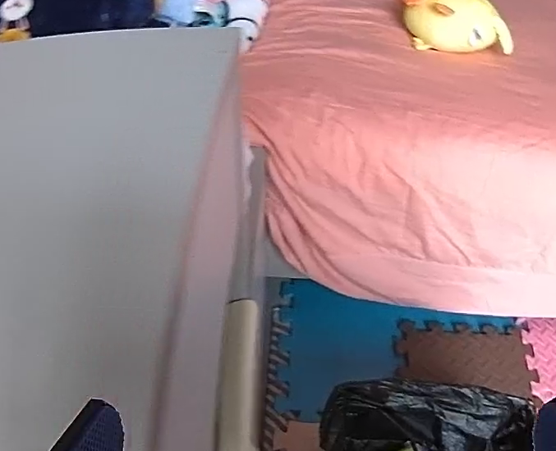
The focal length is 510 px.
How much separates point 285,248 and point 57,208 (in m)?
0.673

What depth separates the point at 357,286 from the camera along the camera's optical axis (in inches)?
37.07

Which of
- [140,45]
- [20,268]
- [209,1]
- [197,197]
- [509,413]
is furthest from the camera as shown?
[209,1]

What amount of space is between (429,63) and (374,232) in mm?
332

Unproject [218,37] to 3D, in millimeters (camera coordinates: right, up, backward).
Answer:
(-43, 130, -333)

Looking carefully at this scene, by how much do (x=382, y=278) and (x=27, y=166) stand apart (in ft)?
2.508

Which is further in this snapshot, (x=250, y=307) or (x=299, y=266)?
(x=299, y=266)

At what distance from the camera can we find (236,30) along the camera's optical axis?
0.341 m

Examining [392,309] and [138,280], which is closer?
[138,280]

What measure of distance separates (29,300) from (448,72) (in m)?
0.840

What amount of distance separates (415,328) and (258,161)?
53.1cm

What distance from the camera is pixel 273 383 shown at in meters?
0.953

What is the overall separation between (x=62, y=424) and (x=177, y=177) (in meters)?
0.124

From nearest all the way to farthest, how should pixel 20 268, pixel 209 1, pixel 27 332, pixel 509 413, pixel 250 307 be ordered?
pixel 27 332 → pixel 20 268 → pixel 250 307 → pixel 509 413 → pixel 209 1

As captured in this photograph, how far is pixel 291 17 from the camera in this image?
3.184 ft

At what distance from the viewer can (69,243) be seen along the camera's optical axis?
0.678 ft

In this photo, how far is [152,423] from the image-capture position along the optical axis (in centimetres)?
15.6

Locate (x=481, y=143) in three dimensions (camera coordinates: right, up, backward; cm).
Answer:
(31.6, 13.5, -74.5)

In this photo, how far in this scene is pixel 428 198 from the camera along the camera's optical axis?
79.4 cm

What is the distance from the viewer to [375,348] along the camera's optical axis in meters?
1.001

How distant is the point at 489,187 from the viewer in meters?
0.770

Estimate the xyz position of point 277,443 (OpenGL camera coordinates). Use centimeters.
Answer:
(-0.7, -39.7, -86.8)

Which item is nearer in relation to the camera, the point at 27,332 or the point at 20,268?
the point at 27,332
